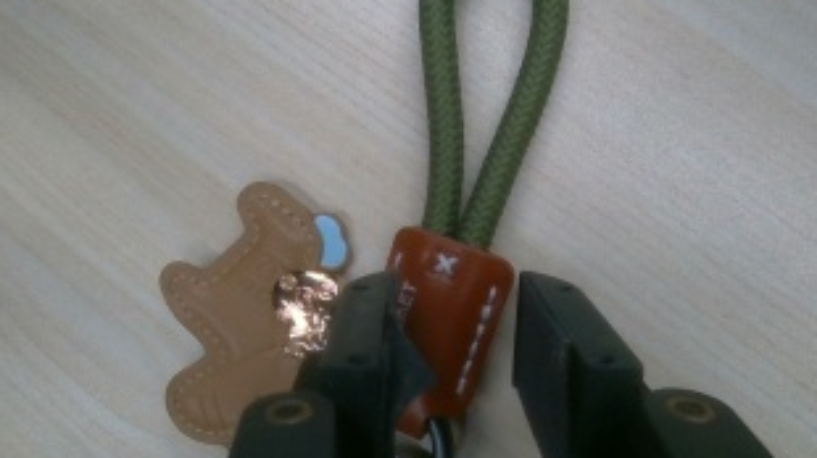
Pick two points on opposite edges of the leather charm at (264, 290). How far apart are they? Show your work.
Physical size ≈ 5.4 cm
Endpoints: (167, 388), (336, 219)
Size in pixels = √((336 - 167)² + (388 - 219)²) = 239 px
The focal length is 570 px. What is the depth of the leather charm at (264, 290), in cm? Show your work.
Distance from the camera = focal length · physical size / size in pixels = 570 · 5.4 / 239 = 12.9 cm
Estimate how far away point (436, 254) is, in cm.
10.3
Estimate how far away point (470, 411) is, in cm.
12.1
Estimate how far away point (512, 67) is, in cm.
11.3
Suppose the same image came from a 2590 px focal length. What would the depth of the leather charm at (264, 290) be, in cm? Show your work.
Distance from the camera = focal length · physical size / size in pixels = 2590 · 5.4 / 239 = 58.5 cm
